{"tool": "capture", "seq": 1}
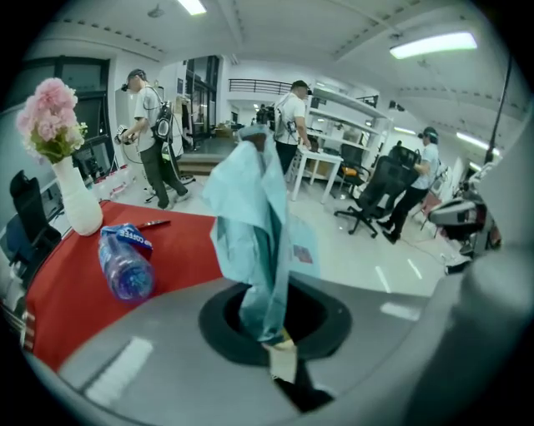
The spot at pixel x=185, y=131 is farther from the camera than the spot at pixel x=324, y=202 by 3.2 ft.
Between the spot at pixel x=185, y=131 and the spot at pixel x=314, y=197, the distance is 12.6 ft.
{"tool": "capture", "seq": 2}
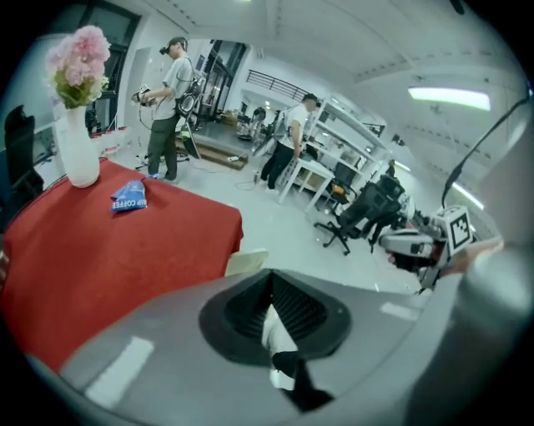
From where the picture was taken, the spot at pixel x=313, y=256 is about 4.6 ft away.
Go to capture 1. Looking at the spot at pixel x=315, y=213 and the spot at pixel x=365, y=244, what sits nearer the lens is the spot at pixel x=365, y=244.
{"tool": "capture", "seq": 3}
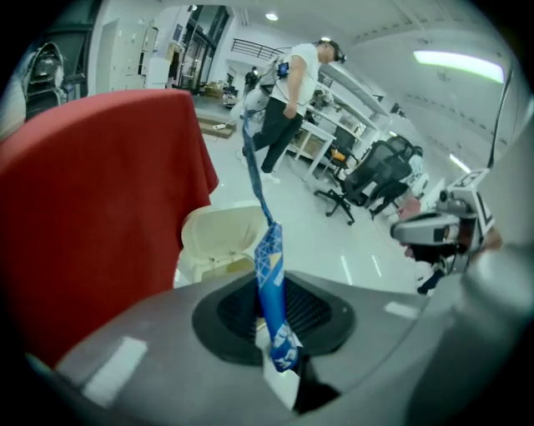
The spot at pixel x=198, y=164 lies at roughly 0.5 ft from the camera.
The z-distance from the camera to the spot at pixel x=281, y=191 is 4.8 ft.
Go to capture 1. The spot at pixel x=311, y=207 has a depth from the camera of 6.0 ft.
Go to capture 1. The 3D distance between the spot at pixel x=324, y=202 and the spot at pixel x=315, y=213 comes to 1.2 ft.
